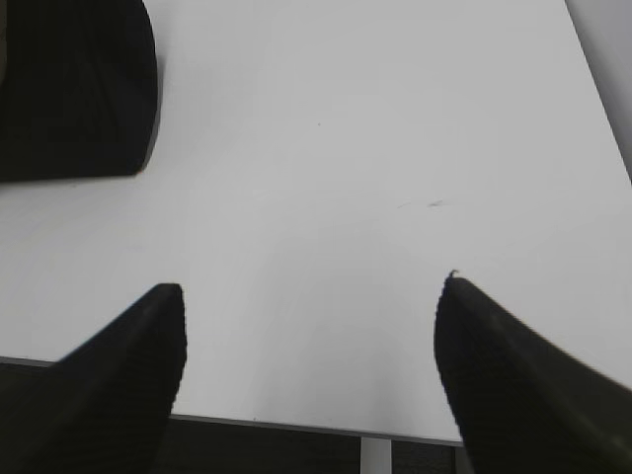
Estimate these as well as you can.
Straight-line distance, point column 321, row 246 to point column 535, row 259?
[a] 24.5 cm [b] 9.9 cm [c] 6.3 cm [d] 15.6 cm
[d]
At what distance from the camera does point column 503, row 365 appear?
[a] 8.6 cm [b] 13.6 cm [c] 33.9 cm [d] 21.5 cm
[a]
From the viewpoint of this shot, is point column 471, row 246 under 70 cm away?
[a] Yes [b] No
[a]
